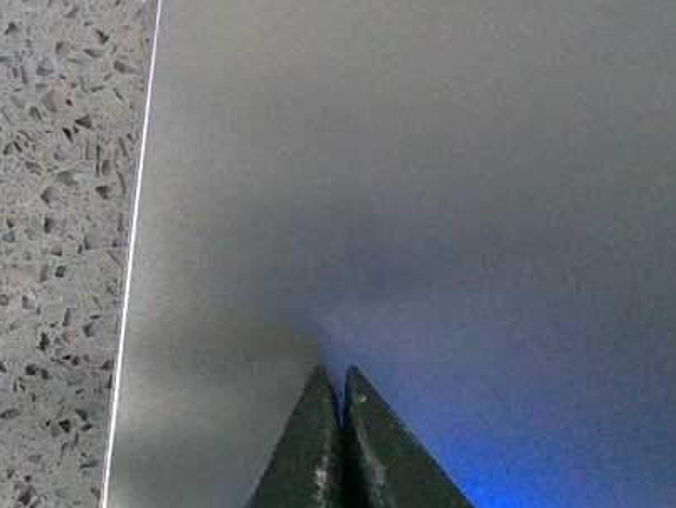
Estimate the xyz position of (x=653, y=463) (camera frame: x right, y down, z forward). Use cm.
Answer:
(5.3, 3.5, 11.9)

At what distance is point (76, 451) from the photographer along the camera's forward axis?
103 millimetres

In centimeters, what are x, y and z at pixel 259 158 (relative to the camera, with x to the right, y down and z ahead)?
(-1.3, -1.5, 10.7)

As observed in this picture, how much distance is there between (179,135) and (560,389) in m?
0.076

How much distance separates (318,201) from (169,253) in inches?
1.00

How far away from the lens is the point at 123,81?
107 millimetres

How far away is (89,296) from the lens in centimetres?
10.4

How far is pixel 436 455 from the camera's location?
0.361 feet

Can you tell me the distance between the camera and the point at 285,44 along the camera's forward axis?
0.357 ft

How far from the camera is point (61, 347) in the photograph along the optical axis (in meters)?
0.103

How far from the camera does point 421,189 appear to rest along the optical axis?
112mm

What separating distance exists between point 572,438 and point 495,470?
1.5cm

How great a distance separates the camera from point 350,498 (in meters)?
0.084

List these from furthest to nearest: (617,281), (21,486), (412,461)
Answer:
(617,281)
(21,486)
(412,461)

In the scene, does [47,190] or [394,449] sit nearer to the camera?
[394,449]

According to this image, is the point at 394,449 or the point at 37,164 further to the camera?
the point at 37,164

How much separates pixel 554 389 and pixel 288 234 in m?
0.051
